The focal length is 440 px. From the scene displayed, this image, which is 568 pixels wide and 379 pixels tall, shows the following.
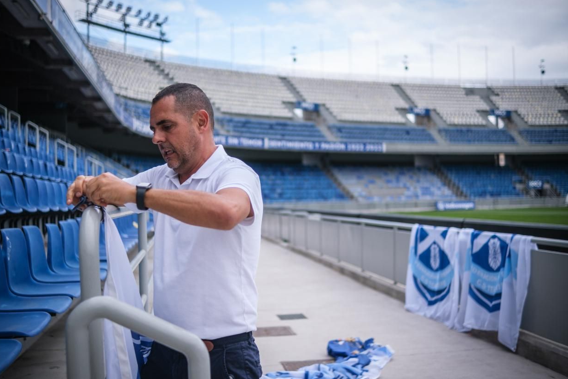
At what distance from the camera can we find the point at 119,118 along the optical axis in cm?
2075

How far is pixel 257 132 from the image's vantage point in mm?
36105

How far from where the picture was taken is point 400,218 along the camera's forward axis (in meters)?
10.3

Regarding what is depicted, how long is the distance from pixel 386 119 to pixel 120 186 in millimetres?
44628

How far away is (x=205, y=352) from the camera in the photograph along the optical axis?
112cm

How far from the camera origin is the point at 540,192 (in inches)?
1619

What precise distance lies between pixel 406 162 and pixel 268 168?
14531 mm

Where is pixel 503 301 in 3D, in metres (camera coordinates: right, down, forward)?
(2.32, 1.18, 4.64)

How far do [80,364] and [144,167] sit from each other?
31323mm

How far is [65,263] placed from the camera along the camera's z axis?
4.46m

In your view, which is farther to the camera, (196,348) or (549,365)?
(549,365)

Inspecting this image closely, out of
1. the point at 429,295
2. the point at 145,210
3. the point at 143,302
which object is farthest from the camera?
the point at 429,295

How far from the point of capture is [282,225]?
643 inches

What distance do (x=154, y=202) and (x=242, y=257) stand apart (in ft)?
1.36

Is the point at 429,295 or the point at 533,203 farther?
the point at 533,203

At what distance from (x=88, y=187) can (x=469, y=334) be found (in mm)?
4984

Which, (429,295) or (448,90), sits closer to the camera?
(429,295)

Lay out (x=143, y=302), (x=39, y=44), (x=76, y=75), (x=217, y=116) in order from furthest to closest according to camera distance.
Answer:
(x=217, y=116) → (x=76, y=75) → (x=39, y=44) → (x=143, y=302)

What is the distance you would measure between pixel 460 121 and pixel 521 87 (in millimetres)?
11487

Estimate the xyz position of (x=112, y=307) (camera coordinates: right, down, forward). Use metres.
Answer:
(-0.45, 0.31, 1.13)

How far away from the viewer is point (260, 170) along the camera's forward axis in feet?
119

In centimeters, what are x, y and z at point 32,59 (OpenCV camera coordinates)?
(-680, -350, 1170)

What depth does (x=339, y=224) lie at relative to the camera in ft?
32.9
